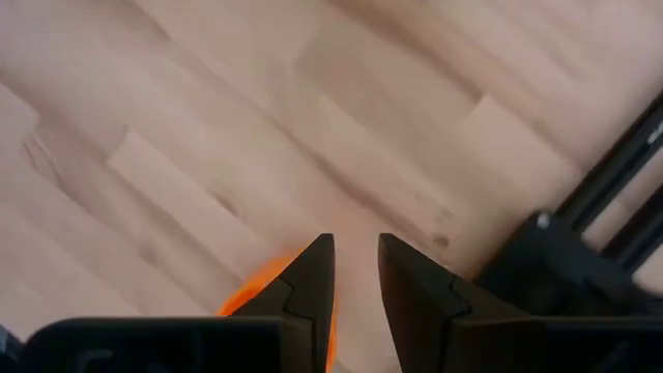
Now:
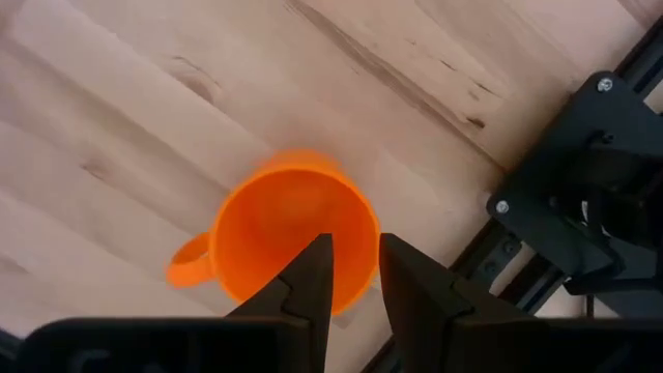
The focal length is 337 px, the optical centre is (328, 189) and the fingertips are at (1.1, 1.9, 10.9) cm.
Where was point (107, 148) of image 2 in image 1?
[160, 244]
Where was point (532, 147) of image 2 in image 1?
[486, 267]
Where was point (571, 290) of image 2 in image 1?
out of view
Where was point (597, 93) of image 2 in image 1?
[537, 228]
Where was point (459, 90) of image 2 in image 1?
[427, 216]
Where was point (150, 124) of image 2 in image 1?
[192, 229]
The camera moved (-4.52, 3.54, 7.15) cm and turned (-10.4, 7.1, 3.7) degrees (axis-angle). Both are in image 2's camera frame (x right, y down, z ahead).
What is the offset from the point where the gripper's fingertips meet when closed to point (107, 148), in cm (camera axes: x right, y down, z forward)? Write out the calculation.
Same point in image 1: (160, 244)
Lens distortion: small
With the camera's turn undone = (160, 244) rotated by (10.4, -7.1, -3.7) degrees = (110, 197)
Disparity in y = 197 − 148 = 49 px
Pixels from centre = 197 − 189 = 8 px
Depth = (focal length × move down − pixels from centre × move ahead) / disparity = (337 × 3.54 − 8 × 7.15) / 49 = (1192.98 − 57.2) / 49 = 1135.78 / 49 = 23.2 cm
Right of the camera ≈ -15.4 cm
Down from the camera ≈ -2.8 cm
From the fingertips = (right, down, depth) − fingertips = (-15.4, -2.8, 23.2) − (1.1, 1.9, 10.9) = (-16.5, -4.7, 12.3) cm
Is that point where the fingertips would close? no
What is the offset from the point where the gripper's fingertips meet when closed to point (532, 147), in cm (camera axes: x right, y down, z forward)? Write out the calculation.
Same point in image 1: (486, 267)
Lens distortion: small
With the camera's turn undone = (486, 267) rotated by (10.4, -7.1, -3.7) degrees = (437, 194)
Disparity in x = 437 − 532 = -95 px
Pixels from centre = 437 − 328 = 109 px
Depth = (focal length × move right − pixels from centre × move ahead) / disparity = (337 × (-4.52) − 109 × 7.15) / (-95) = (-1523.24 − 779.35) / (-95) = -2302.59 / (-95) = 24.2 cm
Right of the camera ≈ 14.8 cm
Down from the camera ≈ -3.1 cm
From the fingertips = (right, down, depth) − fingertips = (14.8, -3.1, 24.2) − (1.1, 1.9, 10.9) = (13.7, -5.0, 13.3) cm
Is that point where the fingertips would close? no
